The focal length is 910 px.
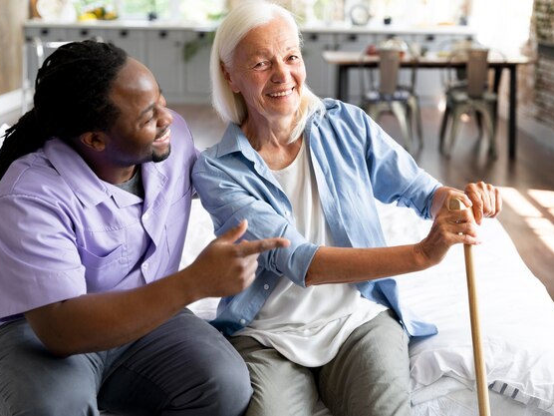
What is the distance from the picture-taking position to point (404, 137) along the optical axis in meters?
6.64

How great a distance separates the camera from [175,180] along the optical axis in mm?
1908

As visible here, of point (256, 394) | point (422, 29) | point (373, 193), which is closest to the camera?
point (256, 394)

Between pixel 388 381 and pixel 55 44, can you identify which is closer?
pixel 388 381

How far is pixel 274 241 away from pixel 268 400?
0.43 metres

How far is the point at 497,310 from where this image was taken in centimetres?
213

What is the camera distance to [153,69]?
927 cm

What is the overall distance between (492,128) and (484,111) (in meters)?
0.14

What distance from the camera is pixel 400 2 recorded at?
951cm

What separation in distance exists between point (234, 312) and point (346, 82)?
530 cm

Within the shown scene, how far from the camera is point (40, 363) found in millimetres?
1610

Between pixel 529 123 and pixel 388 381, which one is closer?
pixel 388 381

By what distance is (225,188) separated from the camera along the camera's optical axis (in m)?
1.86

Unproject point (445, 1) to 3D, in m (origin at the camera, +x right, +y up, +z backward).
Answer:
(1.77, 2.17, -9.49)

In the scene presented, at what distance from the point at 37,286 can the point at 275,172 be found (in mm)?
592

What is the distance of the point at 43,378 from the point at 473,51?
5344mm

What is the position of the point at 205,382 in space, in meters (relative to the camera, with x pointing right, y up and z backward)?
(-0.13, -0.32, -1.65)

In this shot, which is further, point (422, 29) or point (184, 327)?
point (422, 29)

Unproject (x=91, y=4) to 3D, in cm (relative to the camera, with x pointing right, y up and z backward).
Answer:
(-195, 213, -953)

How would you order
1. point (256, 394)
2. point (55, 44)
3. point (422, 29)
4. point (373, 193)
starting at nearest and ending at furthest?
point (256, 394)
point (373, 193)
point (55, 44)
point (422, 29)

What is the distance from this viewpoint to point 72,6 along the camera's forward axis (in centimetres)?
944

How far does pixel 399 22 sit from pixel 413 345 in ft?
26.1

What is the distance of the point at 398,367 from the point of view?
1803 mm
